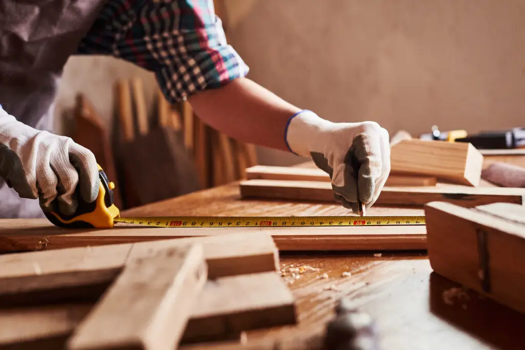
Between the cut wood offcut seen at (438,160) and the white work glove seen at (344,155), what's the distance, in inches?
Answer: about 8.2 in
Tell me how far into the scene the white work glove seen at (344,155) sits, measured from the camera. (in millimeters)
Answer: about 767 mm
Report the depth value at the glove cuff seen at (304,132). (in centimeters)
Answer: about 83.6 cm
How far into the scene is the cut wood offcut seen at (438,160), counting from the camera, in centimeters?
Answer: about 91.7 cm
